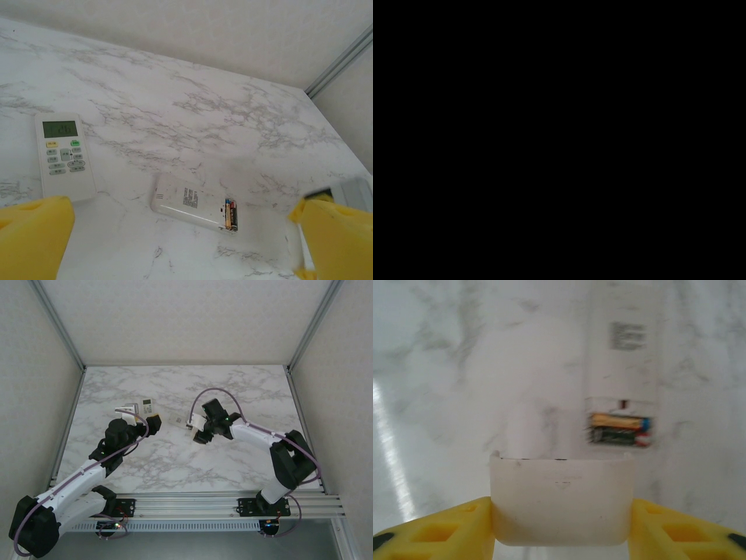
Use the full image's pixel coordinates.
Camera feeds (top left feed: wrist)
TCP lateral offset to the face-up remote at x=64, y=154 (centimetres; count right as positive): -15.0
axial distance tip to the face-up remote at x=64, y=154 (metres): 0.157
